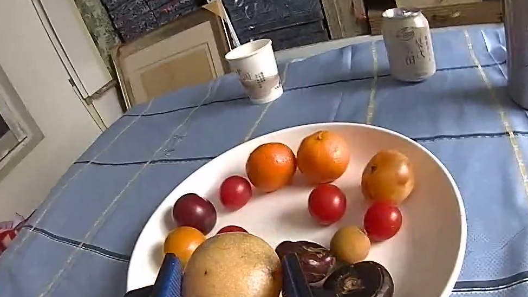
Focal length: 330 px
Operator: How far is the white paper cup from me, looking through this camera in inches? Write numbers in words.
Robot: Eighteen inches.
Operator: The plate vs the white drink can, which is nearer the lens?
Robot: The plate.
